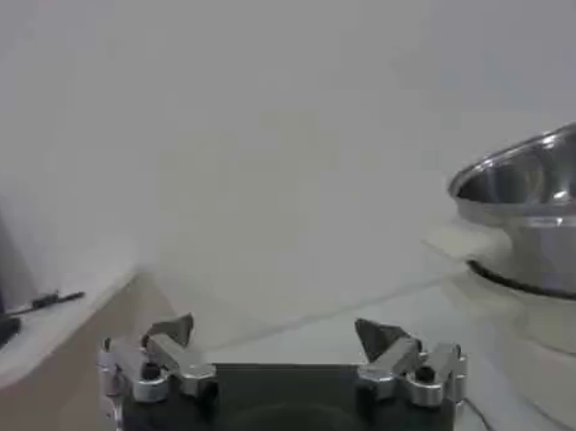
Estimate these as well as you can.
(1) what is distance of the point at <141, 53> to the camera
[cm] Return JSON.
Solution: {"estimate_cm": 68.2}
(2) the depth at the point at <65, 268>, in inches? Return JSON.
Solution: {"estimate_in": 31.0}
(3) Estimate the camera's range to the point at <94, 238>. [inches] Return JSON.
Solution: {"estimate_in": 30.3}
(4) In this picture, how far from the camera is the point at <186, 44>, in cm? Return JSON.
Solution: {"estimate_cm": 67.3}
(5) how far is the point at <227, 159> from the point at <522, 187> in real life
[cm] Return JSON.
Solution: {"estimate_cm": 43.4}
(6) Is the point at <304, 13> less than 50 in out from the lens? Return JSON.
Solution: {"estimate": true}
